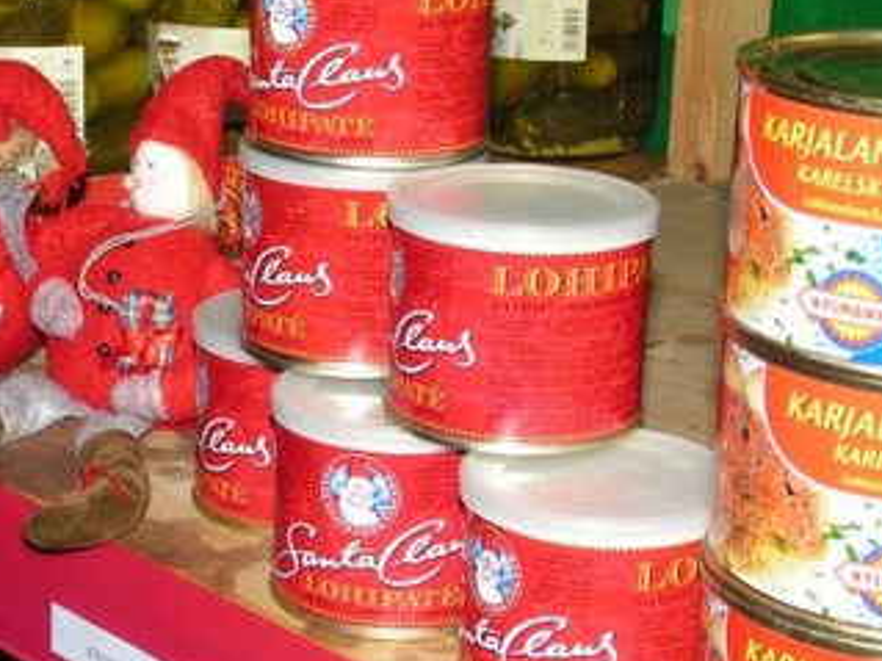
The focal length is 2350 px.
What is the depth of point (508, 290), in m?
0.637
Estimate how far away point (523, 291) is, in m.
0.637
